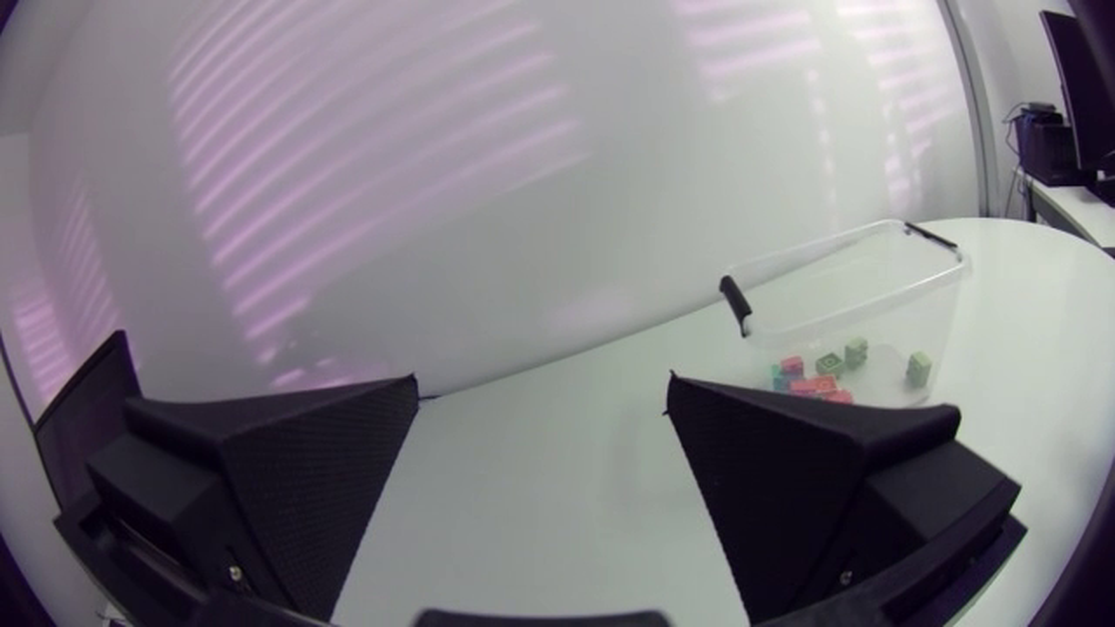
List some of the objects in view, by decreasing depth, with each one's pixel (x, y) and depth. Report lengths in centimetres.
1. green block: [830, 364]; 30.1 cm
2. green block: [856, 350]; 28.9 cm

